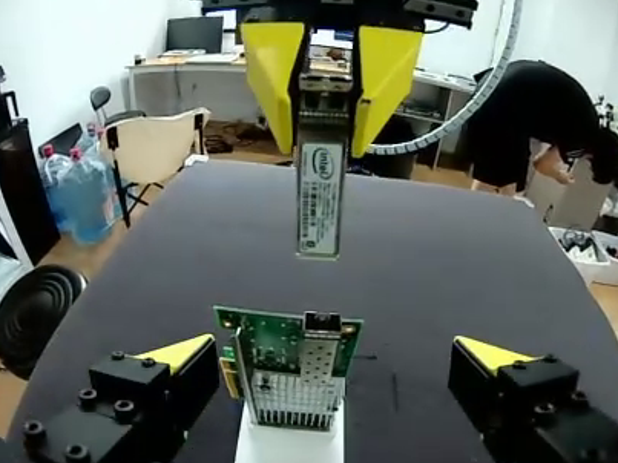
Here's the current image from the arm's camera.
Depth comparison of the white slotted stand @ (287, 460) and the end green network card @ (287, 377): the farther is the white slotted stand.
The z-distance from the camera to point (275, 433) is 20 centimetres.
Between point (321, 399) and point (178, 164), the one more in the foreground is point (321, 399).
Point (98, 3) is at a depth of 154 centimetres.
The white slotted stand @ (287, 460) lies at a distance from point (304, 129) of about 21 centimetres.
Straight-line distance, point (321, 399) to the end green network card @ (287, 377): 3 centimetres.
By my estimate, point (216, 117) is 284 centimetres from the camera.
